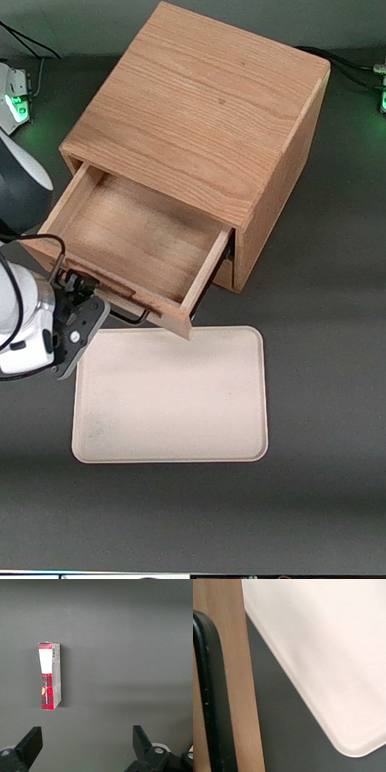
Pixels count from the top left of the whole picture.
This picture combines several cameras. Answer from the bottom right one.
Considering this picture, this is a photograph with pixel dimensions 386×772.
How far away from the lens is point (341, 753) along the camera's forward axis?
378 millimetres

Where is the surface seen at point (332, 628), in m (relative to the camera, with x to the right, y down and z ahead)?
(0.063, -0.068, 0.373)

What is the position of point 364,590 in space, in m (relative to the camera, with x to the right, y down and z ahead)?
(0.106, -0.120, 0.356)

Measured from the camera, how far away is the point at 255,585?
1.335 feet

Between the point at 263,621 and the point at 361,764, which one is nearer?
the point at 361,764

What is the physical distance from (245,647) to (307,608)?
175mm

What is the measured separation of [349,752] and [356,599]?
0.730 ft

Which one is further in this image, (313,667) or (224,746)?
(313,667)

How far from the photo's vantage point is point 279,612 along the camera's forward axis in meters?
0.397

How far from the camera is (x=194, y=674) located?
16.7 cm

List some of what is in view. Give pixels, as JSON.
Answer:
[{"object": "long black wire handle", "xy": [213, 717]}]

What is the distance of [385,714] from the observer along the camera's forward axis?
356mm

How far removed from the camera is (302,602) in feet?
1.264

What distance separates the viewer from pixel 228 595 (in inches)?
8.87

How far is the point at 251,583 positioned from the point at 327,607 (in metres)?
0.124

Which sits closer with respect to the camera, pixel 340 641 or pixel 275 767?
pixel 340 641

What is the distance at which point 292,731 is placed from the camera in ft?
1.324

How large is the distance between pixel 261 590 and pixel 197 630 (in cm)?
29.9
